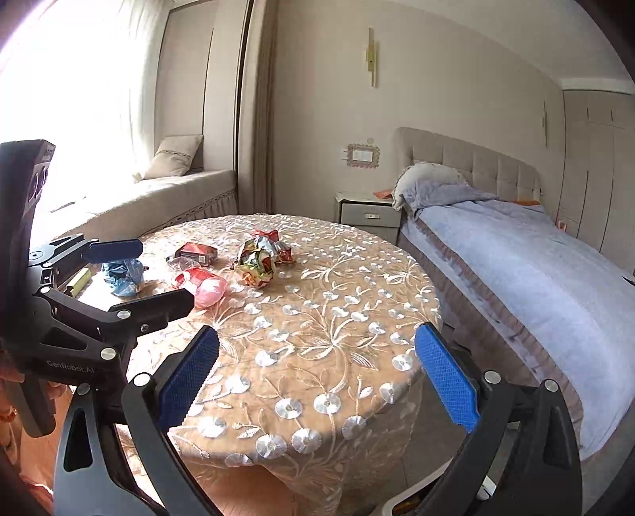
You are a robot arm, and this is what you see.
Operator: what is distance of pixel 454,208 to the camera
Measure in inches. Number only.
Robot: 53.5
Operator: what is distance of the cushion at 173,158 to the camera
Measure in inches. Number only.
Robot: 52.7
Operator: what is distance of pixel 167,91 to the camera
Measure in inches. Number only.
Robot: 51.2
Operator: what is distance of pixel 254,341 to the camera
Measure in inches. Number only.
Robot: 11.0
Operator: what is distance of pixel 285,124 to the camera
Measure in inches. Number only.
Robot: 70.0
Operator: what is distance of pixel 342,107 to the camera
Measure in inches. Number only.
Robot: 67.9
